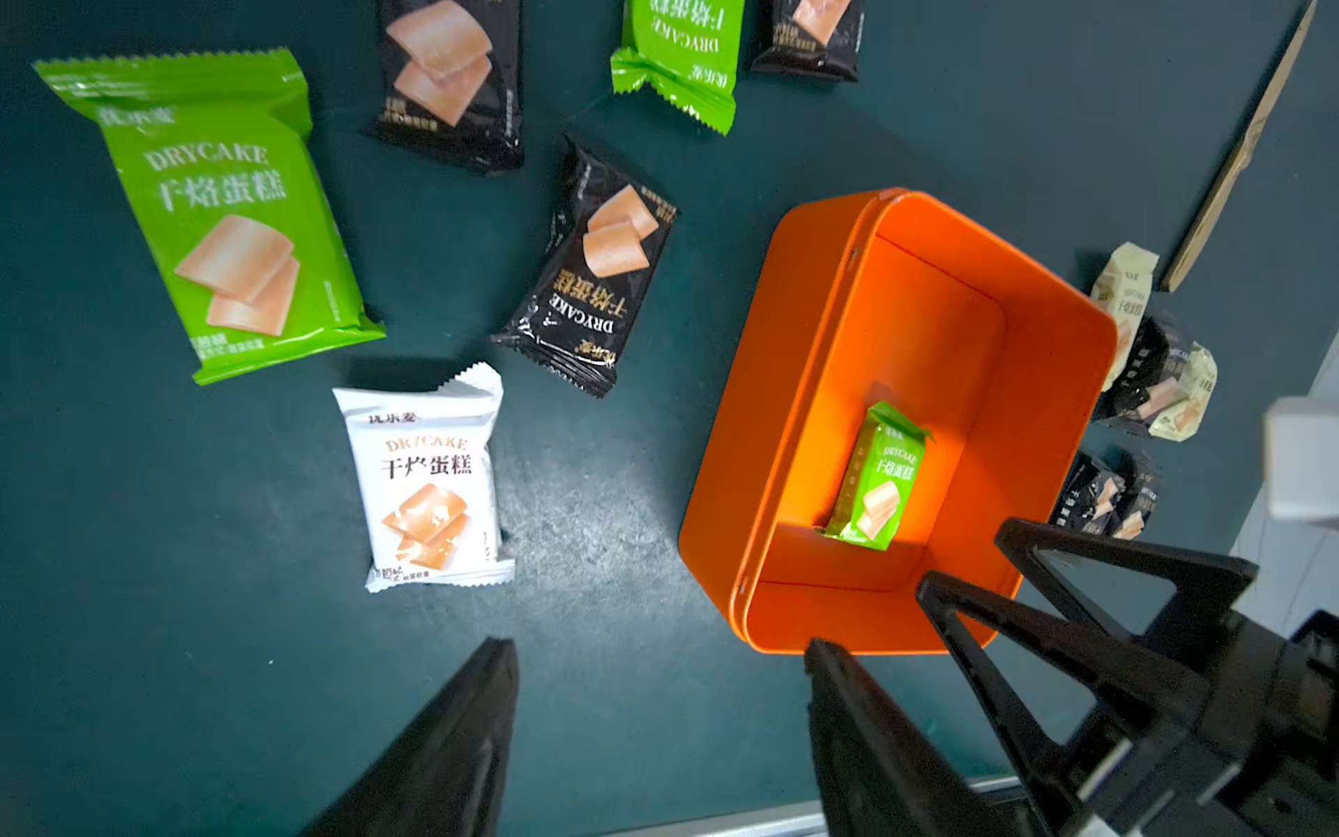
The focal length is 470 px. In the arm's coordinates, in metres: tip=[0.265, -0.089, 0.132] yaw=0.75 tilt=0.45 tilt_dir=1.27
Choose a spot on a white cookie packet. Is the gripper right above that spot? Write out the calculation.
White cookie packet: at (415, 434)
Going straight down, the gripper lands at: (558, 465)
Error right in the image ≈ -0.050 m
Error up in the image ≈ 0.024 m
Image right, in the arm's axes = (cos(yaw), sin(yaw)) = (cos(0.75), sin(0.75)) = (0.732, 0.682)
Image up, in the arm's axes = (-sin(yaw), cos(yaw)) = (-0.682, 0.732)
Move = error right · image right + error up · image up = -0.050 · (0.732, 0.682) + 0.024 · (-0.682, 0.732) = (-0.053, -0.017) m
Goal = tip + move = (0.265, -0.089) + (-0.053, -0.017) = (0.212, -0.106) m
Distance to move = √((-0.053)² + (-0.017)²) = 0.056 m
Lined up (within 0.02 m)? 0.056 ≥ 0.02, so no
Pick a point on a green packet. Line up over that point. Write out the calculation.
Green packet: at (202, 120)
Going straight down, the gripper lands at: (558, 465)
Error right in the image ≈ -0.092 m
Error up in the image ≈ 0.113 m
Image right, in the arm's axes = (cos(yaw), sin(yaw)) = (cos(0.75), sin(0.75)) = (0.732, 0.682)
Image up, in the arm's axes = (-sin(yaw), cos(yaw)) = (-0.682, 0.732)
Move = error right · image right + error up · image up = -0.092 · (0.732, 0.682) + 0.113 · (-0.682, 0.732) = (-0.144, 0.020) m
Goal = tip + move = (0.265, -0.089) + (-0.144, 0.020) = (0.121, -0.069) m
Distance to move = √((-0.144)² + 0.020²) = 0.145 m
Lined up before the move (within 0.02 m)? 0.145 ≥ 0.02, so no
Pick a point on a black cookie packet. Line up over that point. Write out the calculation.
Black cookie packet: at (448, 42)
Going straight down, the gripper lands at: (558, 465)
Error right in the image ≈ -0.028 m
Error up in the image ≈ 0.138 m
Image right, in the arm's axes = (cos(yaw), sin(yaw)) = (cos(0.75), sin(0.75)) = (0.732, 0.682)
Image up, in the arm's axes = (-sin(yaw), cos(yaw)) = (-0.682, 0.732)
Move = error right · image right + error up · image up = -0.028 · (0.732, 0.682) + 0.138 · (-0.682, 0.732) = (-0.115, 0.082) m
Goal = tip + move = (0.265, -0.089) + (-0.115, 0.082) = (0.150, -0.007) m
Distance to move = √((-0.115)² + 0.082²) = 0.141 m
Lined up before the move (within 0.02 m)? 0.141 ≥ 0.02, so no
